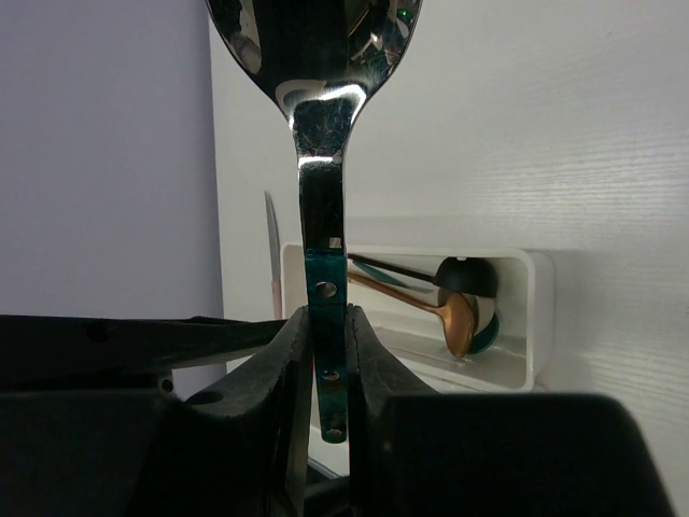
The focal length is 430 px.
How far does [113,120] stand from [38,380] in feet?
1.893

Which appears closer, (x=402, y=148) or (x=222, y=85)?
(x=402, y=148)

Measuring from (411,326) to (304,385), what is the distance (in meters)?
0.309

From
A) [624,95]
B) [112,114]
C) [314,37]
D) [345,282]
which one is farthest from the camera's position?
[112,114]

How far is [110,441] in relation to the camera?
32mm

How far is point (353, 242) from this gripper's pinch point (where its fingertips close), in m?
0.308

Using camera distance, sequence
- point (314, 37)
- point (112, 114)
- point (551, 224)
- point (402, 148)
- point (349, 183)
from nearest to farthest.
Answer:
point (314, 37), point (551, 224), point (402, 148), point (349, 183), point (112, 114)

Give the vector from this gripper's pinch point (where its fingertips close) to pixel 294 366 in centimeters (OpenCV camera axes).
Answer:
(-0.6, 0.3, -5.8)

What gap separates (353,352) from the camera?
10.0 centimetres

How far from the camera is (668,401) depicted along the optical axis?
0.260 m

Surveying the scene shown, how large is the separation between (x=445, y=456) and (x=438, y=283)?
30.1 centimetres

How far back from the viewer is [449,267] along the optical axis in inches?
12.52

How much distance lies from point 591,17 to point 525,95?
5.8 cm

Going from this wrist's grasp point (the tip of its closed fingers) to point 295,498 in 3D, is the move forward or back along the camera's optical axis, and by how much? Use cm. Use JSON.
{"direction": "back", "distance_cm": 6.4}

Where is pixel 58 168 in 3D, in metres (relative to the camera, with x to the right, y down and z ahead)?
(-0.382, -0.123, 0.558)

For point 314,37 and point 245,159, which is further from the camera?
point 245,159

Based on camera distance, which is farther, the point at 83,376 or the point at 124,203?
the point at 124,203

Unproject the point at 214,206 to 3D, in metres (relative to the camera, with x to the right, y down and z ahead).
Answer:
(-0.220, -0.092, 0.708)

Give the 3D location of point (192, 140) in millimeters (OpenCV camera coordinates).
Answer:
(-246, -193, 675)

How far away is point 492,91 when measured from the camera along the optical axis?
1.074ft

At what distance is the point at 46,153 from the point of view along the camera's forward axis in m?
0.548

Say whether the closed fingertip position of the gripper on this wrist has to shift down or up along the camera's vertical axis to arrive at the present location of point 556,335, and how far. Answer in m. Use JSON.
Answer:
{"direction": "down", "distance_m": 0.035}

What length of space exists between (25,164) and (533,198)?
0.593 m

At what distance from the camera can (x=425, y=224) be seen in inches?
15.12

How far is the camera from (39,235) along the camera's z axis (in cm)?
54.8

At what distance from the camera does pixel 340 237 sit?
0.386ft

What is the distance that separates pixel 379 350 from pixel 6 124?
62.8 cm
